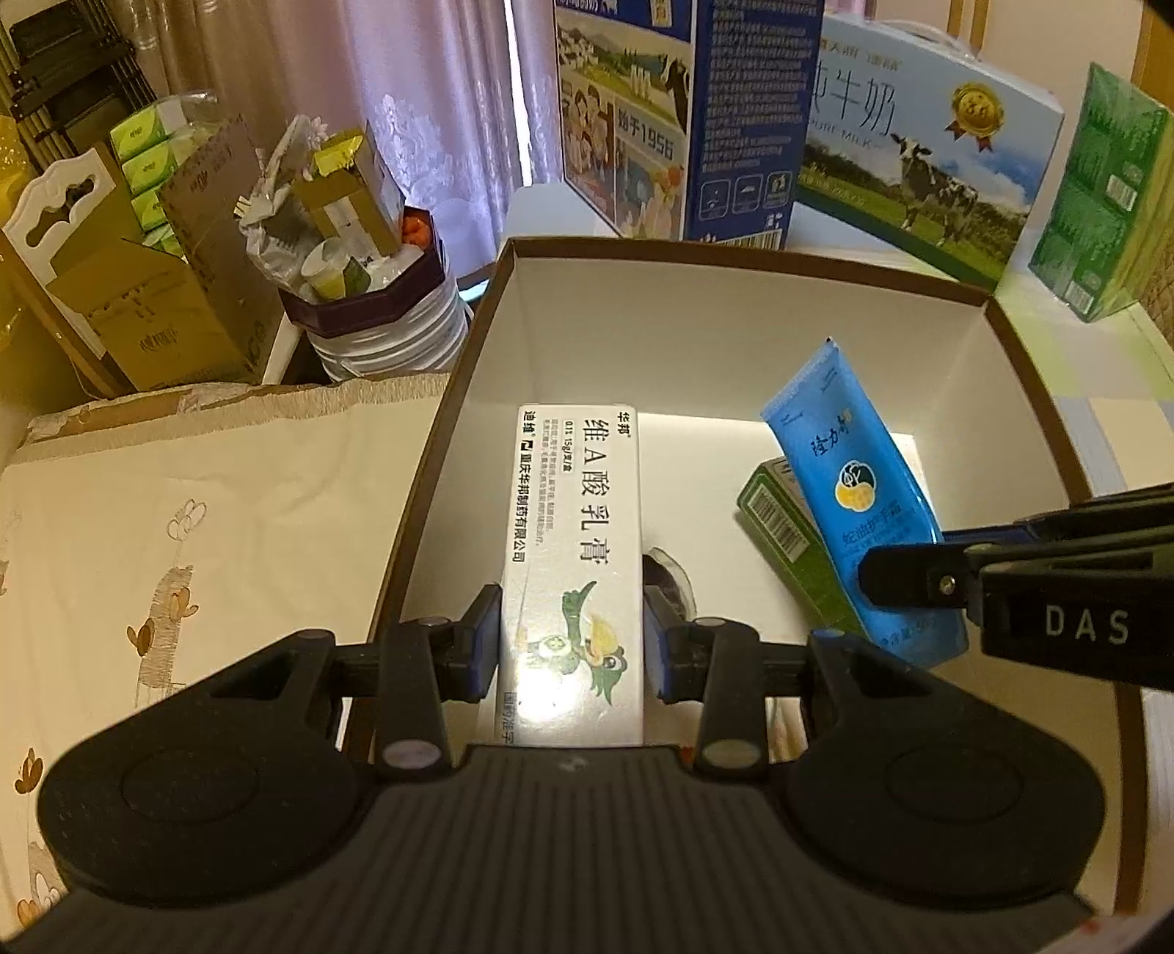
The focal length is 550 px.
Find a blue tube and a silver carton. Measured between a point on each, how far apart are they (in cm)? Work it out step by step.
Blue tube: pixel (859, 484), depth ≈ 16.9 cm
Silver carton: pixel (572, 542), depth ≈ 15.1 cm
Offset in the image plane ≈ 9.9 cm
Depth offset = 16.9 - 15.1 = 1.8 cm
Straight-line distance = √(offset in the image plane² + depth offset²) = √(9.9² + 1.8²) = 10.1 cm
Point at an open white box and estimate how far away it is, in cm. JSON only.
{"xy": [473, 354], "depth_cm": 20.0}
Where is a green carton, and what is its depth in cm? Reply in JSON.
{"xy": [784, 529], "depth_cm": 23.8}
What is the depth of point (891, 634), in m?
0.149
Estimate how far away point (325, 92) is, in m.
1.024
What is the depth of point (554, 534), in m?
0.152
